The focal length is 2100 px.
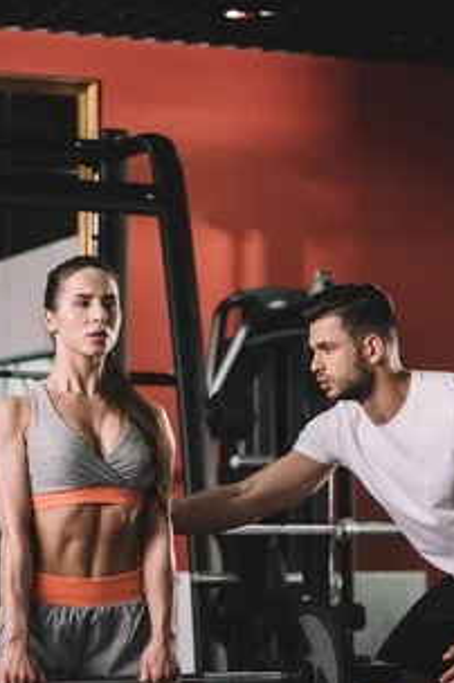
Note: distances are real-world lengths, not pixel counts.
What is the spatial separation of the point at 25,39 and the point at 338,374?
190 inches

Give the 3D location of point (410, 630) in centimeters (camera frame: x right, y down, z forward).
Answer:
(38, 60, 430)

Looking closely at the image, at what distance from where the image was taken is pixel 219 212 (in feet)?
29.7

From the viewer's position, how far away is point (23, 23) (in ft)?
28.2

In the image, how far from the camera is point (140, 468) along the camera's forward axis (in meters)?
3.92

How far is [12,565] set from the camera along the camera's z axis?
12.4 feet

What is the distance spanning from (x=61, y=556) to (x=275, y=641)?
7.36ft

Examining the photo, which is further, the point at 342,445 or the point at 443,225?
the point at 443,225

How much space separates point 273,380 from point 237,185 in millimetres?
1833

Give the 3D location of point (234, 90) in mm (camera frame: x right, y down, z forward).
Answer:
(34, -1078, 9103)

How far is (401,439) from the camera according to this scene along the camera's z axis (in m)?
4.11

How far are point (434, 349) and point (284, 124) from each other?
1225 mm

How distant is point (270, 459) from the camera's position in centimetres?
734

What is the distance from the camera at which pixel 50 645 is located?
3834 mm

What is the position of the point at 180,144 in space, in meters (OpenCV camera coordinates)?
(-0.20, -0.83, 8.96)

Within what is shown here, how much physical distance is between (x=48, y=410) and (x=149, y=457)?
21 cm

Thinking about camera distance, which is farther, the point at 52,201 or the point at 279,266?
the point at 279,266

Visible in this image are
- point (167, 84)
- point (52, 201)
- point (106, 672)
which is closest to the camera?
point (106, 672)

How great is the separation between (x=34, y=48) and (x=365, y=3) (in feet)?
4.50

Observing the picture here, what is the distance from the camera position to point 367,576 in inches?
369

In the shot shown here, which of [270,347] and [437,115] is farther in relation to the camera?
[437,115]

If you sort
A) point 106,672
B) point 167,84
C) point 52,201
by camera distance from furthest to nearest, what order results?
point 167,84 > point 52,201 > point 106,672

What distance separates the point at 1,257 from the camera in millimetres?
9150
